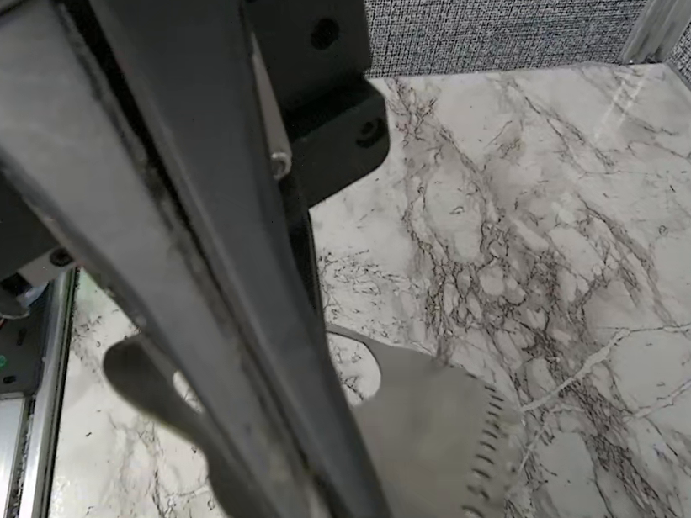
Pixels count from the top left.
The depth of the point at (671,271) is 559 millimetres.
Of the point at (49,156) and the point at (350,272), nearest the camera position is the point at (49,156).
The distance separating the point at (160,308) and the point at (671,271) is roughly 586 millimetres.
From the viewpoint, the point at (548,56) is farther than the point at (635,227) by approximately 230 millimetres.
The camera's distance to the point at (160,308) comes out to 64 millimetres.
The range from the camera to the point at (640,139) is 670 millimetres.
